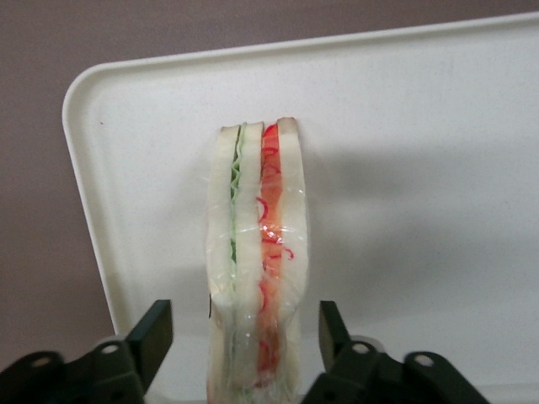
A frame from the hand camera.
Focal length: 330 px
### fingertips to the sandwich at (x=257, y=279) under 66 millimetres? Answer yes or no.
yes

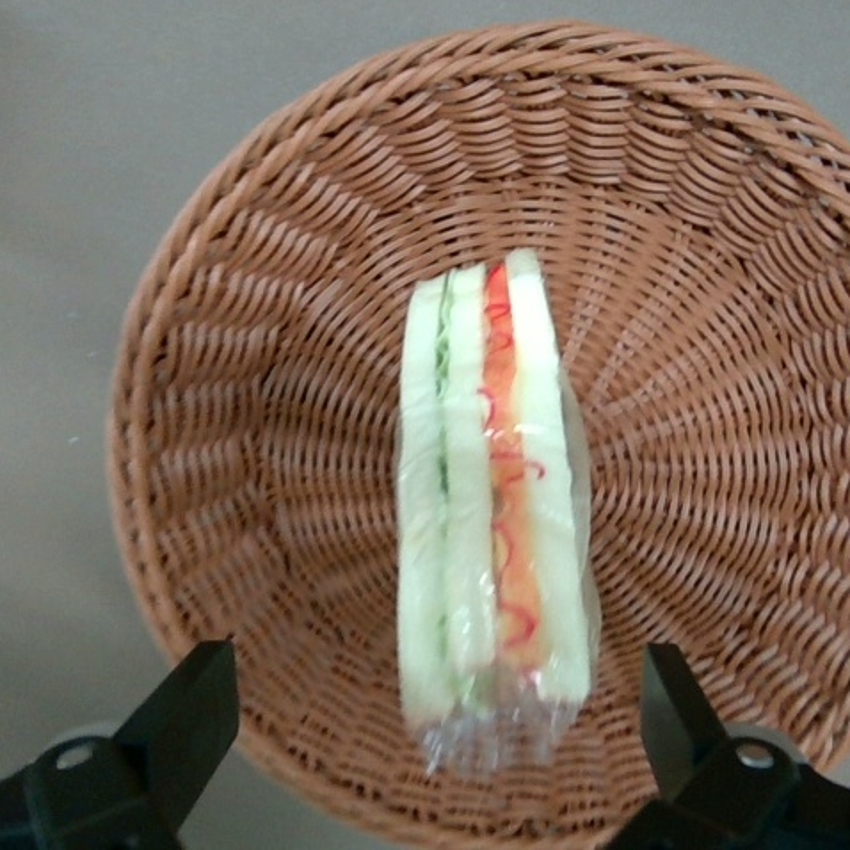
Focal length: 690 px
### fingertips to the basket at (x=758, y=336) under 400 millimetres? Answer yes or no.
yes

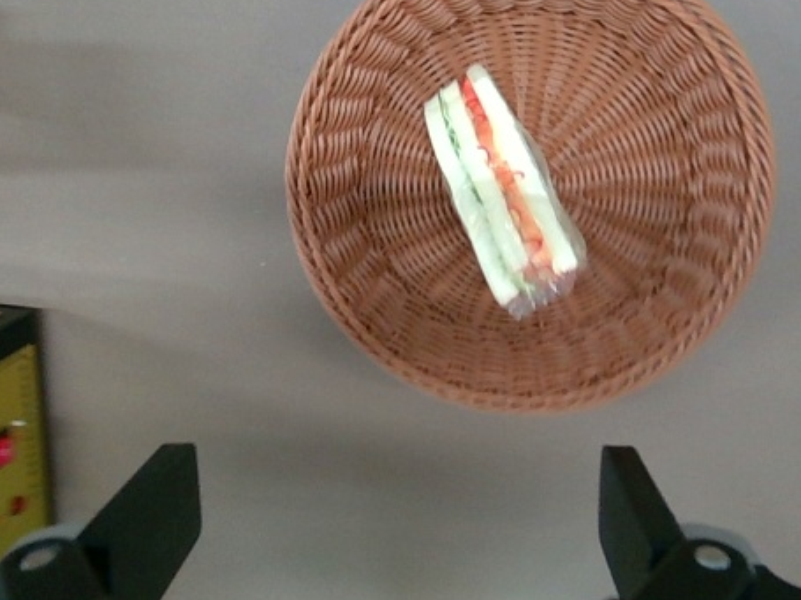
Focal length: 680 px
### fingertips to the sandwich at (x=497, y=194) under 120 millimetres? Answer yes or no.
no

